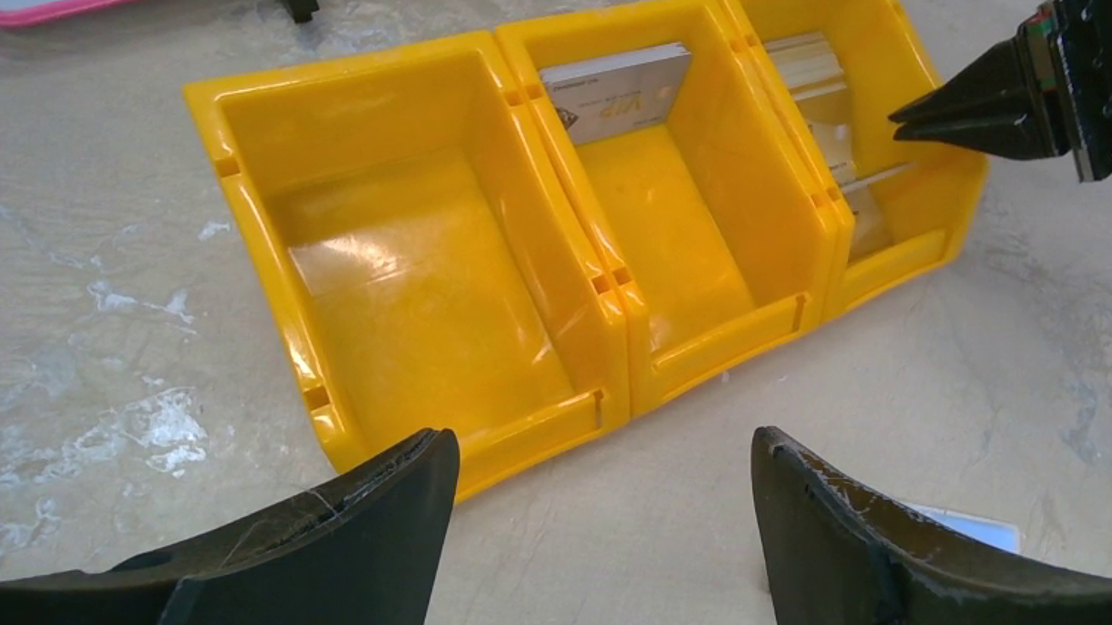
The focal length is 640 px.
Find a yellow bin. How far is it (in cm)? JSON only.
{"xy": [435, 280], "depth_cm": 31.1}
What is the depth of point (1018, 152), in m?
0.29
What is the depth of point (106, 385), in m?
0.26
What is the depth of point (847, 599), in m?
0.09
